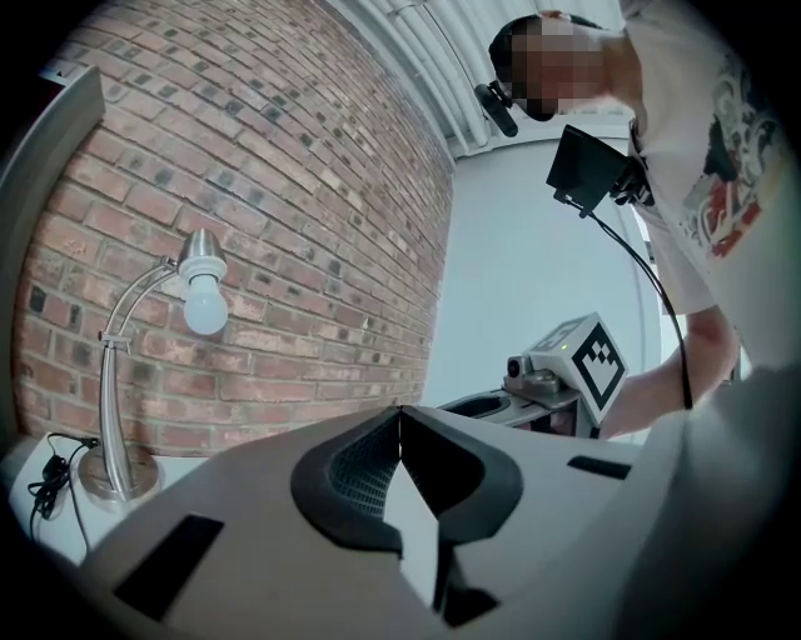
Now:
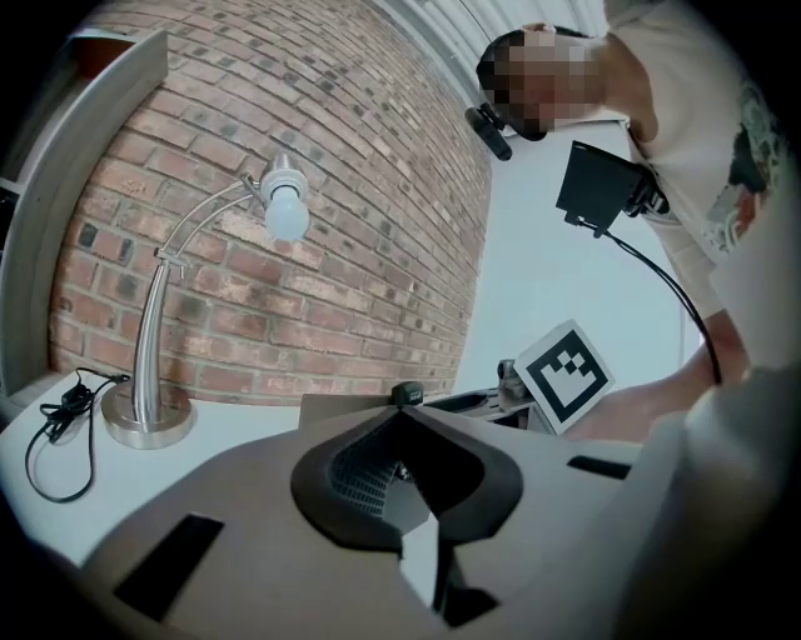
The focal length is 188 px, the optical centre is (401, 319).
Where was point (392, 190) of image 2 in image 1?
[341, 226]
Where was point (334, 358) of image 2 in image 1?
[288, 405]
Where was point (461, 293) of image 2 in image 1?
[420, 319]
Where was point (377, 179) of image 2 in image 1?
[324, 216]
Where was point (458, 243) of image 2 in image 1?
[416, 270]
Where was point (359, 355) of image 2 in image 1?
[314, 399]
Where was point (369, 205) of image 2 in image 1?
[316, 245]
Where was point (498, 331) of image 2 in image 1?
[459, 354]
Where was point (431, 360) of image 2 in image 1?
[392, 390]
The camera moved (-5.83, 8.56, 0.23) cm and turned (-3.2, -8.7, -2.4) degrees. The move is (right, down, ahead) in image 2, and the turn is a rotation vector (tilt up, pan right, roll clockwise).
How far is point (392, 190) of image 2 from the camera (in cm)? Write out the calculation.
Match in image 1: (341, 226)
Lens distortion: too large to triangulate
Depth by eye ≈ 51.9 cm
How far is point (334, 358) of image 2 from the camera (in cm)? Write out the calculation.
Match in image 1: (288, 405)
Lens distortion: too large to triangulate
Depth by eye ≈ 46.4 cm
